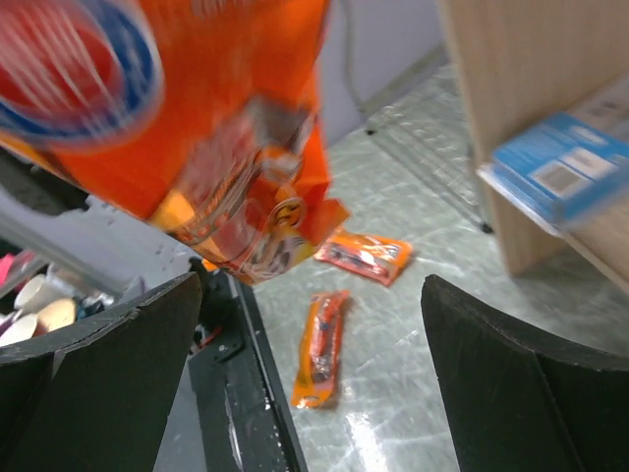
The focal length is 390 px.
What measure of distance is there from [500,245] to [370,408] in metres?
0.26

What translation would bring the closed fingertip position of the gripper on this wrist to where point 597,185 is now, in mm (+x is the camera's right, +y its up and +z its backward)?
(208, 54, -133)

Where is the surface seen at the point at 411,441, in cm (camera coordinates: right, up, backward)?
(10.4, -24.2, -44.8)

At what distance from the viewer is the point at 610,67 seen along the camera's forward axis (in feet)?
1.11

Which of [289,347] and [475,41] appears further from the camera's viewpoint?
[289,347]

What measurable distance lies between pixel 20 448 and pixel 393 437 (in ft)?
1.53

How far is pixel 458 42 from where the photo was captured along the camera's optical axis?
0.29 metres

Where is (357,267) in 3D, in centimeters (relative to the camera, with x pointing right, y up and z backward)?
(5.7, -5.5, -63.0)

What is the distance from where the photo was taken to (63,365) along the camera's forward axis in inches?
2.85

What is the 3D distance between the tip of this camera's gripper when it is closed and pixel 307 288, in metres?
0.52

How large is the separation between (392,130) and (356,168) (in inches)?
4.71

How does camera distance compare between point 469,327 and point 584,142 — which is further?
point 584,142

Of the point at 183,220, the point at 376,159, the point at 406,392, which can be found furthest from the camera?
the point at 376,159

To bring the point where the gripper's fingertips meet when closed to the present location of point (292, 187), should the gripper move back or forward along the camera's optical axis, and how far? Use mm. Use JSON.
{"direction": "back", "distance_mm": 35}

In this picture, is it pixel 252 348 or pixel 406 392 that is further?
pixel 252 348

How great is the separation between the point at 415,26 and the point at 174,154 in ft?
3.01

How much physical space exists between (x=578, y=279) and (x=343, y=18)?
0.64 meters

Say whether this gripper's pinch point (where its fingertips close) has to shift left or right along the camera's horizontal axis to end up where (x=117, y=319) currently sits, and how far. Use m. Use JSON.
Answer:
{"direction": "left", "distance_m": 0.046}

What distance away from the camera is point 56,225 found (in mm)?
776

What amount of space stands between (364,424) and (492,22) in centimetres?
45.1

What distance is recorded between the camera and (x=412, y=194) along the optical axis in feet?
2.25

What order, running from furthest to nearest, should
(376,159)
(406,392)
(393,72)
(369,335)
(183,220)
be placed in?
(393,72) → (376,159) → (369,335) → (406,392) → (183,220)

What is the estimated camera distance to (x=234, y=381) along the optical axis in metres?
0.62

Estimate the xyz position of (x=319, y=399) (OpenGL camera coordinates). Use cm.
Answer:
(-0.3, -22.4, -52.2)

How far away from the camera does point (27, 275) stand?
1.08 m

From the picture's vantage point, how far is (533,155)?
0.32m

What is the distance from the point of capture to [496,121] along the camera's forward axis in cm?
34.1
